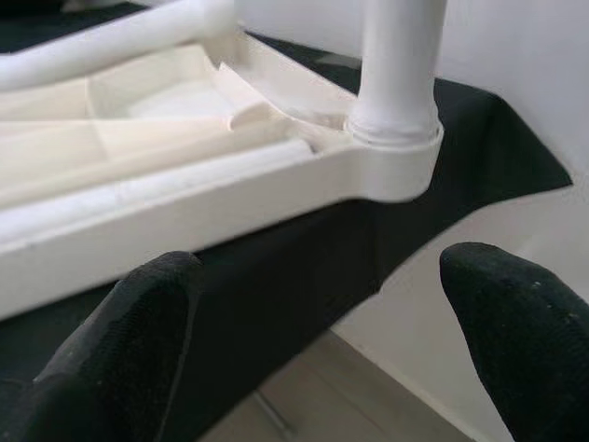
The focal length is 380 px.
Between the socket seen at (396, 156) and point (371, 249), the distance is 9.5 centimetres.
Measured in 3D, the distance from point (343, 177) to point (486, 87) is 22.7 centimetres.
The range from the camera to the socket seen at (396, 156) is 21.4 centimetres.
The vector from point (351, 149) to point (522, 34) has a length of 22.9 centimetres.
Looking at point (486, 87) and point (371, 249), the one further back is point (486, 87).
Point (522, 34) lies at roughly 32.7 centimetres from the camera.
